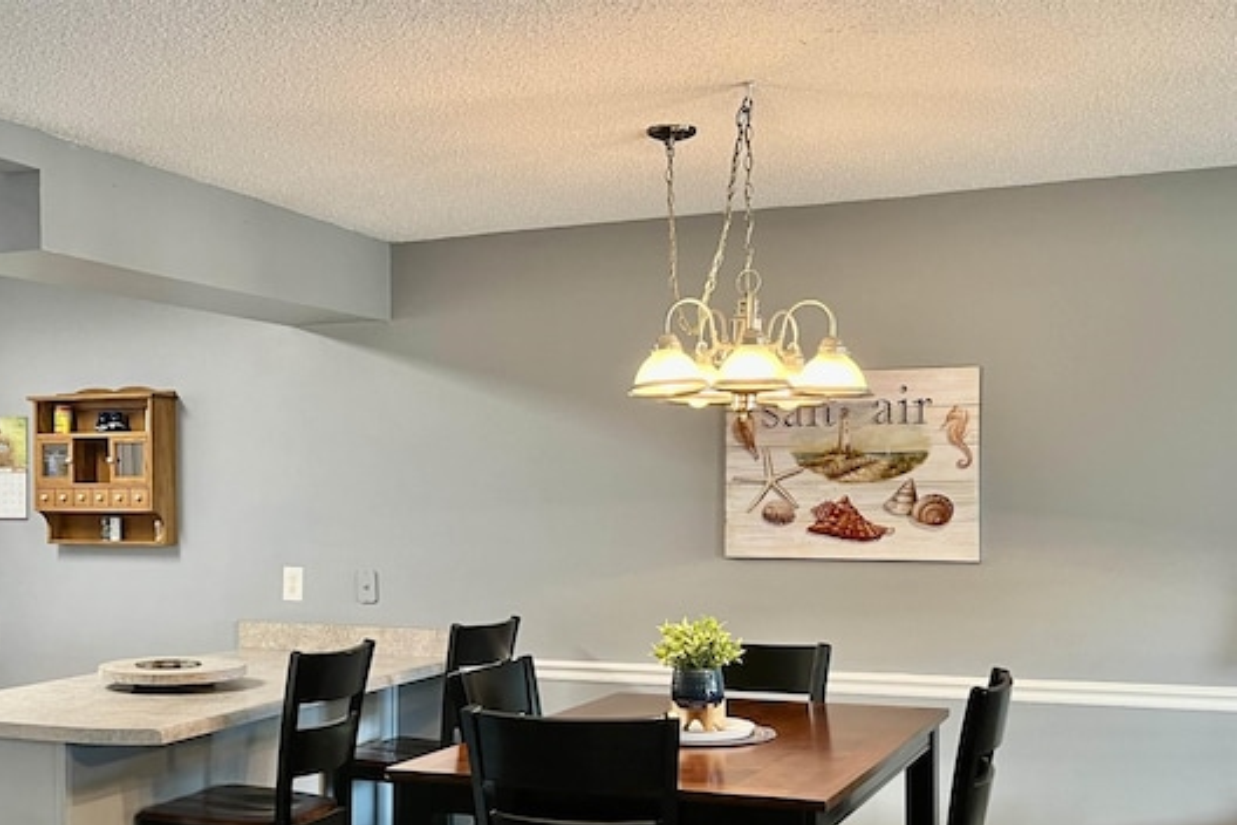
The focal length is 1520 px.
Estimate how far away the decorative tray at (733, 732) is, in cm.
341.8
